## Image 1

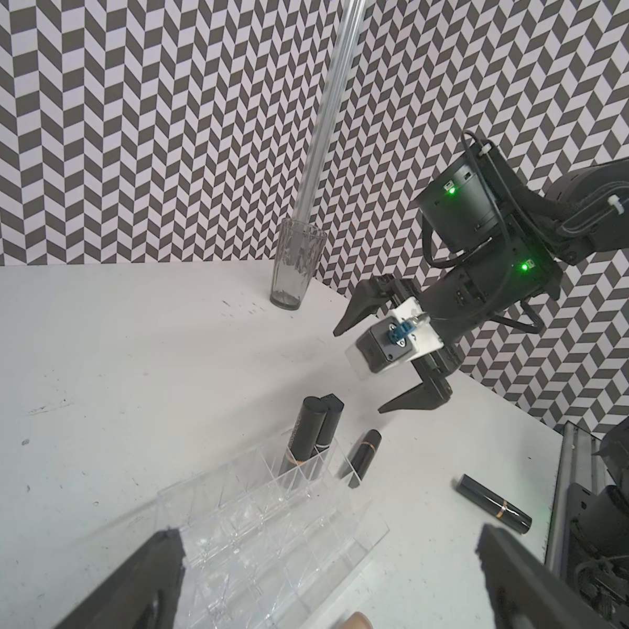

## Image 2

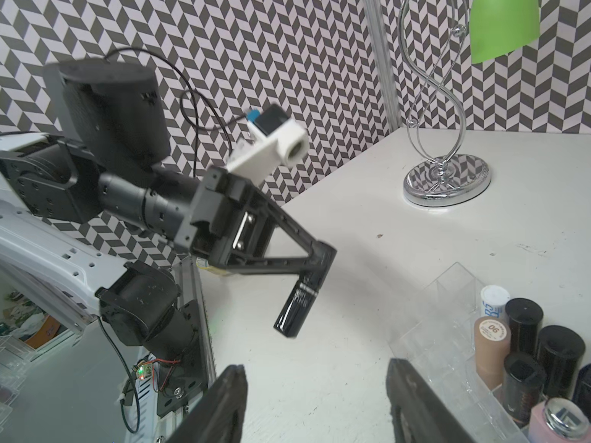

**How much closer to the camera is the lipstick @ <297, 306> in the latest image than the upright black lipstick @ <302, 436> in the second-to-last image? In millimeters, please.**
118

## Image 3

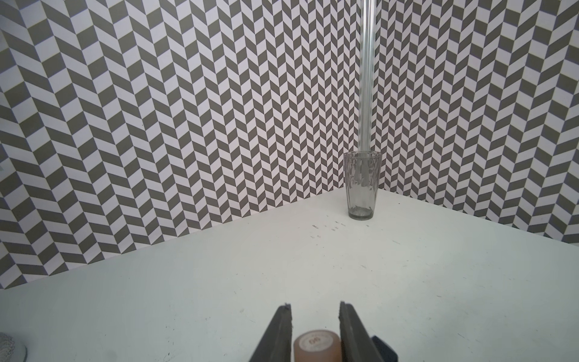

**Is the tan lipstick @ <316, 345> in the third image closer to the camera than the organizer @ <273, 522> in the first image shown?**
Yes.

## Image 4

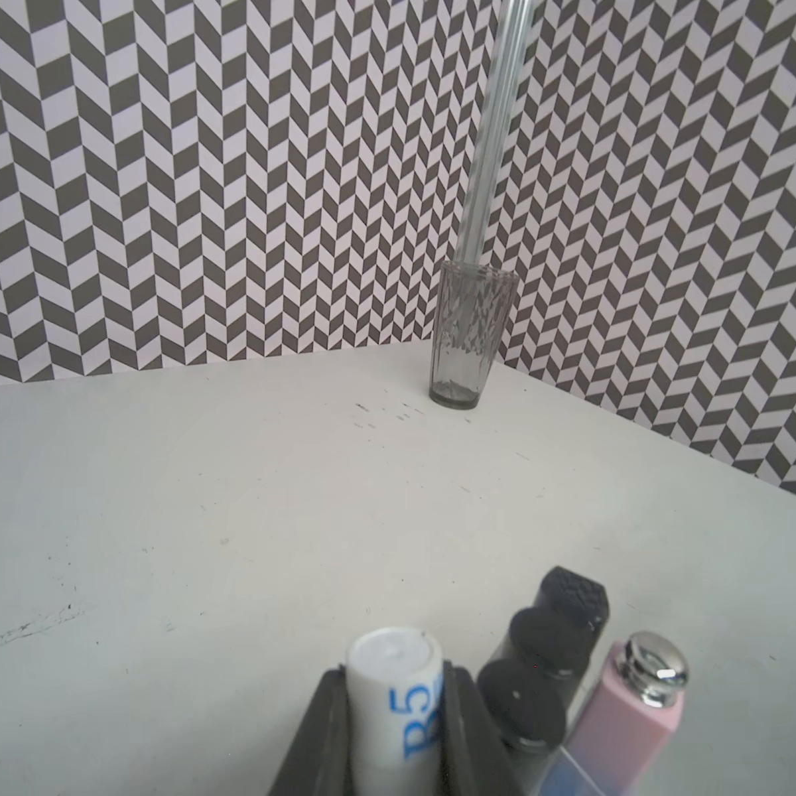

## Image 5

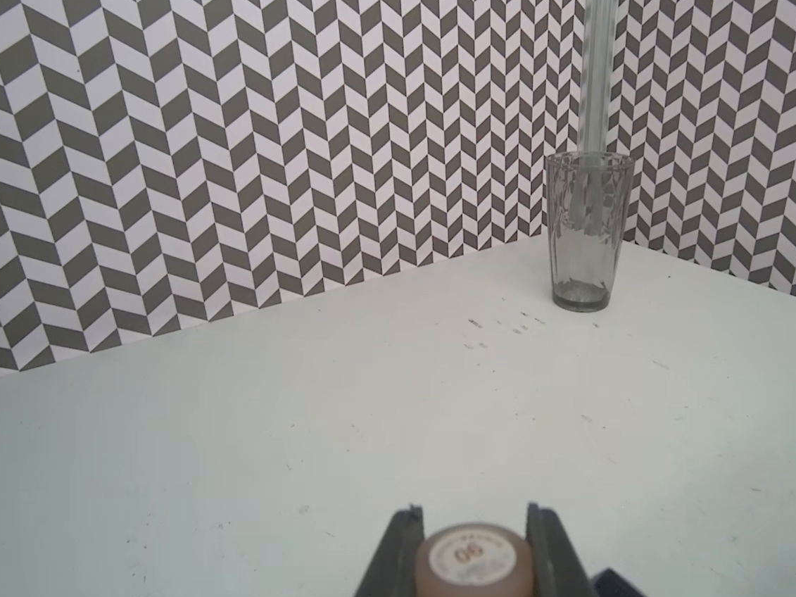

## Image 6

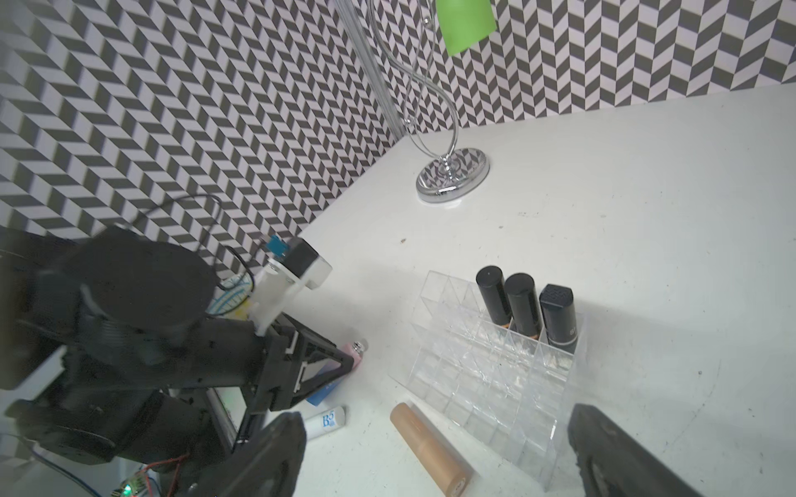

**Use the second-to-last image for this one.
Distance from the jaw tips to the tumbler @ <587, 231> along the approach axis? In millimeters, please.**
337

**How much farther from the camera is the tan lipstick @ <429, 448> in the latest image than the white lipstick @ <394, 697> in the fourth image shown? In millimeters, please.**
142

